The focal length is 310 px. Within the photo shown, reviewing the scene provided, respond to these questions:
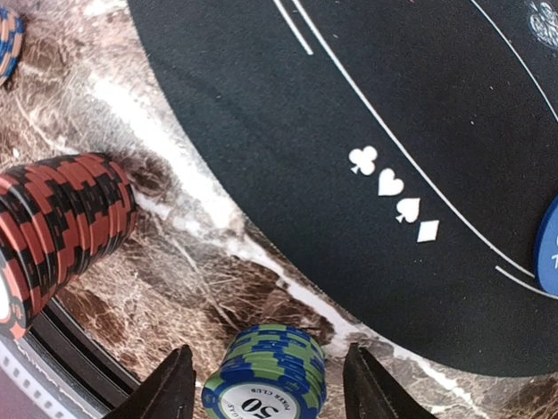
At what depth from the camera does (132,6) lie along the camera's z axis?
8.1cm

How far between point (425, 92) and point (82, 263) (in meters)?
0.114

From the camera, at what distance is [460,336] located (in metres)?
0.102

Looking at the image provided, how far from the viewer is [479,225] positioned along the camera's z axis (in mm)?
91

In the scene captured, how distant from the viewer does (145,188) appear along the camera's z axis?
99 mm

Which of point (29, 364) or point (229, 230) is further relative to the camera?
point (29, 364)

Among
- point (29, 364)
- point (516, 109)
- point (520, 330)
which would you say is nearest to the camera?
point (516, 109)

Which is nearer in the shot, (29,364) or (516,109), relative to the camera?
(516,109)

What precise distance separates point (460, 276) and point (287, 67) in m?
0.092

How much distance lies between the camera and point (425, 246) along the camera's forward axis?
0.094 m

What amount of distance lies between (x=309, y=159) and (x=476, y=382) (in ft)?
0.437

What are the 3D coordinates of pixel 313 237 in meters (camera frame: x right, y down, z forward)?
(0.011, 0.009, 0.097)

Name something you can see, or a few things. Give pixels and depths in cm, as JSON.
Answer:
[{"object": "black mat", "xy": [348, 83], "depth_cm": 8.4}]

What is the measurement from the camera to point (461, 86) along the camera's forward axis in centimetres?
8.0

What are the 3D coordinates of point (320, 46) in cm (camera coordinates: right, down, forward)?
(1.3, -4.8, 8.1)

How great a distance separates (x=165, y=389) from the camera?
6.6 centimetres

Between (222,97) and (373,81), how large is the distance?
4.6 centimetres

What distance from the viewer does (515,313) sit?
3.87 inches
